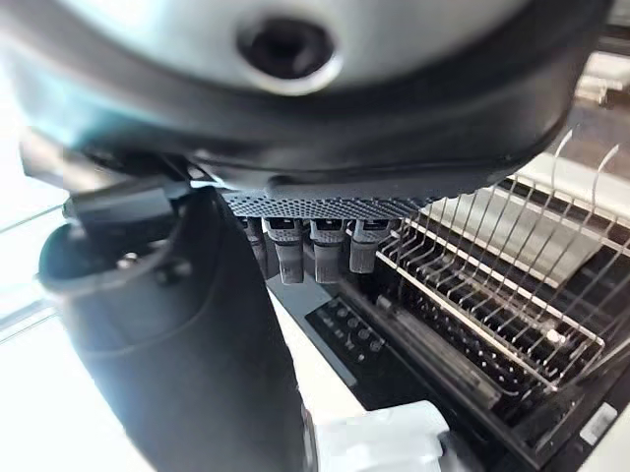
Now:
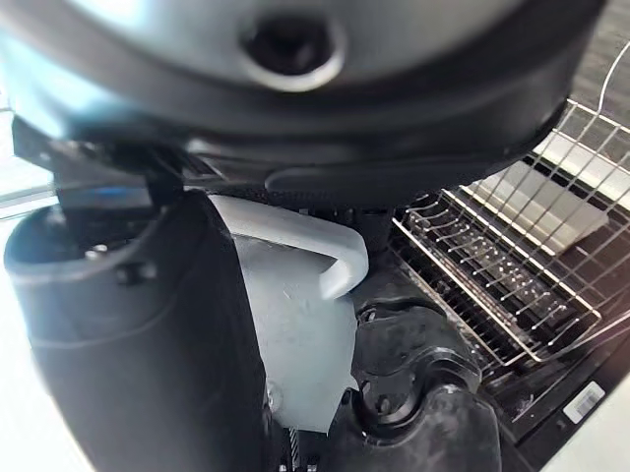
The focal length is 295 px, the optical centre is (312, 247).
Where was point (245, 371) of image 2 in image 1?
on the gripper
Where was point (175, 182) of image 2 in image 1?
on the gripper
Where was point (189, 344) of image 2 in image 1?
on the gripper
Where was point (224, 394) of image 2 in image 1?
on the gripper
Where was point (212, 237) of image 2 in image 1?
on the gripper
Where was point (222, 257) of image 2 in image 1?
on the gripper
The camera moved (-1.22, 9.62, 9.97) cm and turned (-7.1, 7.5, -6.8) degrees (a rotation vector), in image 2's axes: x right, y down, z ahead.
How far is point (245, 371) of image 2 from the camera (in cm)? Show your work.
In image 1: it moves with the camera, so can't triangulate
Estimated depth ≈ 7.0 cm
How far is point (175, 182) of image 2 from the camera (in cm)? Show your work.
In image 1: it moves with the camera, so can't triangulate
Estimated depth ≈ 5.8 cm
